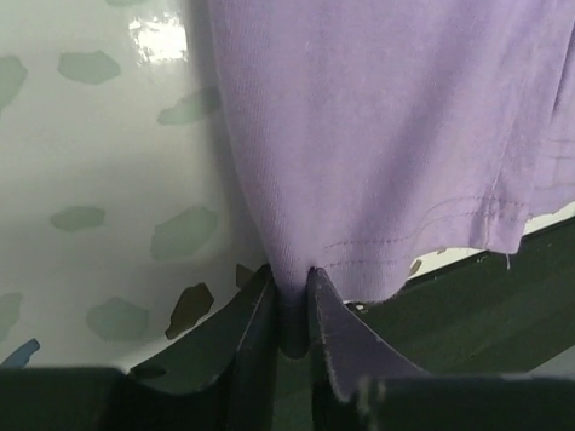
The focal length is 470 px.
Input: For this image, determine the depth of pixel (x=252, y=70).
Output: 110 millimeters.
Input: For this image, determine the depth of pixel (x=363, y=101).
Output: 132 millimeters.
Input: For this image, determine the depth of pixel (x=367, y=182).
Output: 145 millimeters.
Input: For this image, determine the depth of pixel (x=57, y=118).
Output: 100 millimeters.
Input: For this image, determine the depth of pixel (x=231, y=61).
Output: 107 millimeters.
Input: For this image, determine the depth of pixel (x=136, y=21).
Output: 97 millimeters.
